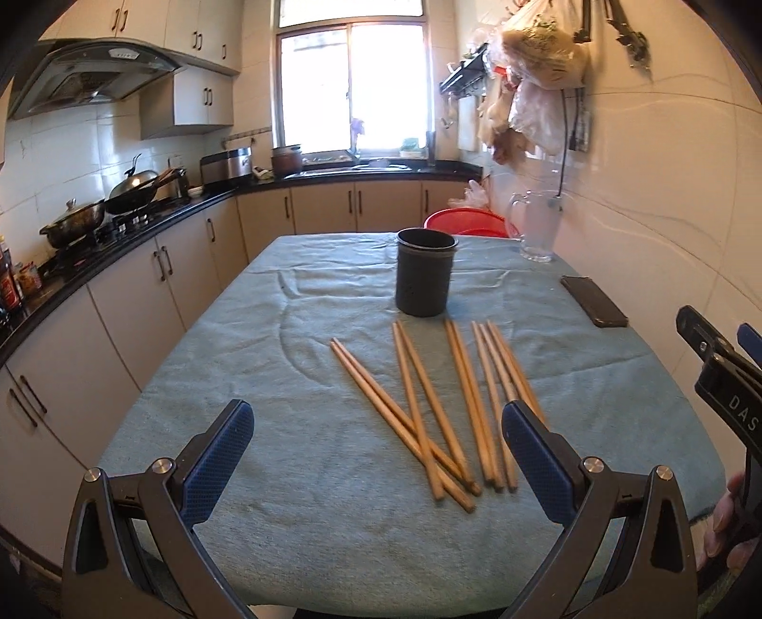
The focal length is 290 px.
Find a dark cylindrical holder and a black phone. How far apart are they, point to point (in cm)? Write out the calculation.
Dark cylindrical holder: at (424, 252), depth ~ 33.9 cm
Black phone: at (601, 310), depth ~ 38.4 cm
Offset in the image plane ~ 32.3 cm
Depth offset = 38.4 - 33.9 = 4.5 cm
Distance = sqrt(offset in the image plane**2 + depth offset**2) = sqrt(32.3**2 + 4.5**2) = 32.6 cm
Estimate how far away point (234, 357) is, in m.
0.318
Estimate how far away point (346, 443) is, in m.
0.230
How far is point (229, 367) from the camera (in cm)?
30.4
